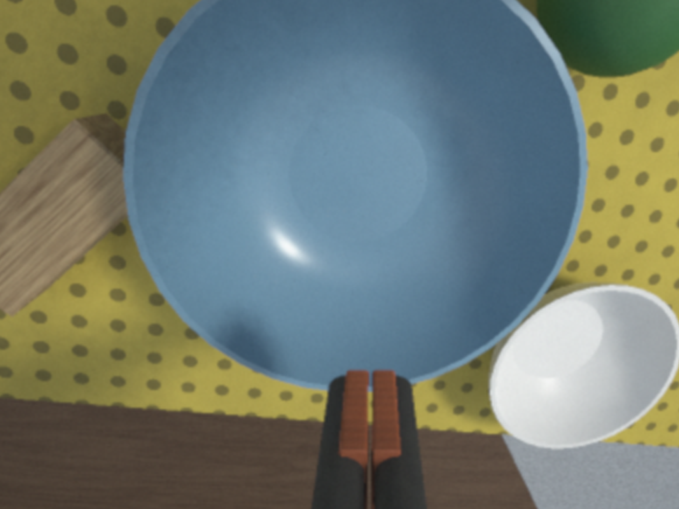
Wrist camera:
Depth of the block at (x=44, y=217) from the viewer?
approximately 19.1 cm

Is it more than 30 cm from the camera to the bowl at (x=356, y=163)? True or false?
false

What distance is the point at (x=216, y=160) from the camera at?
approximately 18.9 cm

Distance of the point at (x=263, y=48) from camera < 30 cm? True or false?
true

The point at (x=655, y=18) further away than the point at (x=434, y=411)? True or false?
false

